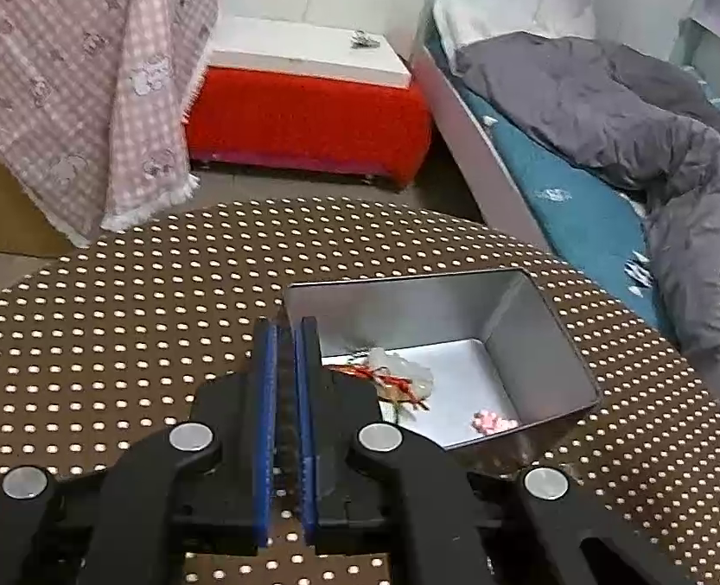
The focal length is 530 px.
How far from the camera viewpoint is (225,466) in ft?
0.253

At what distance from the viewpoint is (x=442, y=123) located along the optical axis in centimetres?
143.3

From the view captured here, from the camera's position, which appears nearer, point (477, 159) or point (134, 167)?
point (134, 167)

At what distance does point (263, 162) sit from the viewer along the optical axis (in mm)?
1450

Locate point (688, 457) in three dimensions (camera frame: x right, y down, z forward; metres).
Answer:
(0.232, 0.124, 0.312)

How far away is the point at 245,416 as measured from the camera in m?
0.086

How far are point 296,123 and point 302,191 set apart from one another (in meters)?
0.216

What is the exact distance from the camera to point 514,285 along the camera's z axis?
0.299 metres

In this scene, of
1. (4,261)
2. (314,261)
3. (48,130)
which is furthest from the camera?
(4,261)

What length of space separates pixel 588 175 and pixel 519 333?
0.993 meters

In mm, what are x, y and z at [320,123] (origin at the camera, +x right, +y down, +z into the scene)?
(-103, -453, 1389)

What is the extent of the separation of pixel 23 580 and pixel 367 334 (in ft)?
0.811

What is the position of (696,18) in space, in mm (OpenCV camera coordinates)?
(1394, -986, 1611)

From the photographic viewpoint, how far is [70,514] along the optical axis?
6.6 cm

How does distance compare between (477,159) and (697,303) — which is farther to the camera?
(477,159)

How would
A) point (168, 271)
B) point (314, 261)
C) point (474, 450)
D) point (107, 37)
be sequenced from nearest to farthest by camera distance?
point (474, 450)
point (168, 271)
point (314, 261)
point (107, 37)

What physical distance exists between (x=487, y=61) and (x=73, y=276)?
1289 mm

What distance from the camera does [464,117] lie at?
1.316 m

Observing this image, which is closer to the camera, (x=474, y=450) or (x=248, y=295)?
(x=474, y=450)

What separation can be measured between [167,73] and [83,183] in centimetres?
29.3

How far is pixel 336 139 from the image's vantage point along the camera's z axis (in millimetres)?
1438

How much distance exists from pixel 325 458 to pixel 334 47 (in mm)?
1497

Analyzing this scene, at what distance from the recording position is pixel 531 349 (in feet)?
0.953
